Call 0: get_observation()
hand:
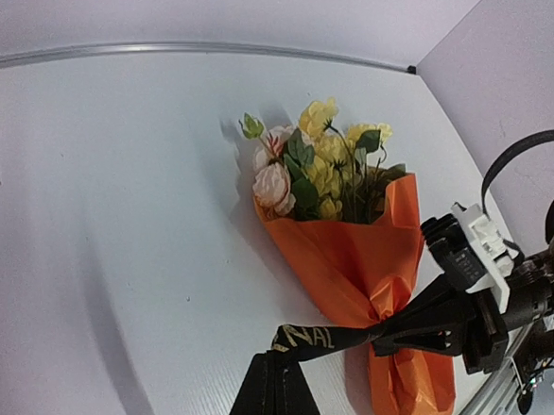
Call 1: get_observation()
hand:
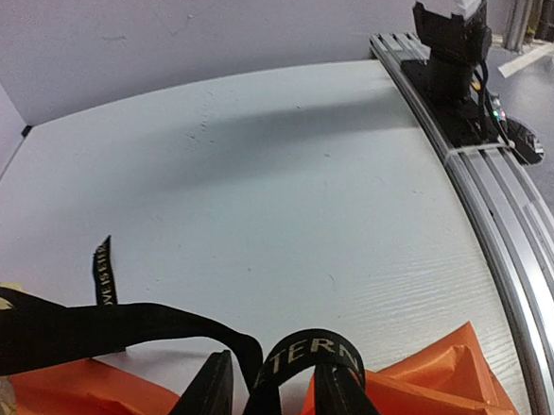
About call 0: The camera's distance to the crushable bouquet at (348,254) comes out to 13.3 inches.
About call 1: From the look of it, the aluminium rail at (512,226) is 10.2 inches from the camera.
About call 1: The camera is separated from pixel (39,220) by 14.3 inches.
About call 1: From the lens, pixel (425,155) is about 13.5 inches away.
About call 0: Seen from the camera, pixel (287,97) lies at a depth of 20.2 inches.
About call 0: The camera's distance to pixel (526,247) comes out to 25.9 inches.
